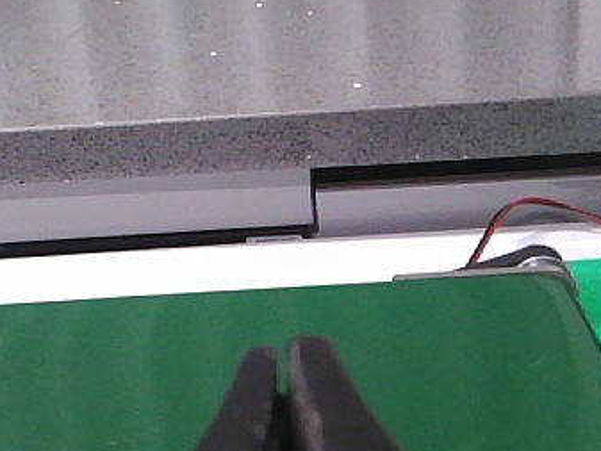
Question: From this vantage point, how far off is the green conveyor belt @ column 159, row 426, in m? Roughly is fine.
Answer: Roughly 0.32 m.

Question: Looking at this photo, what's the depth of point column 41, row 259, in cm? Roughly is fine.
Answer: Roughly 60 cm.

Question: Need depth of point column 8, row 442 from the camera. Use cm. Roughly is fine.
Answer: Roughly 32 cm.

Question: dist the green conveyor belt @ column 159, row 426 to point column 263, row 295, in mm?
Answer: Roughly 92 mm.

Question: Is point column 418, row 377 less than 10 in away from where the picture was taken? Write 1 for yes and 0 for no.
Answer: 0

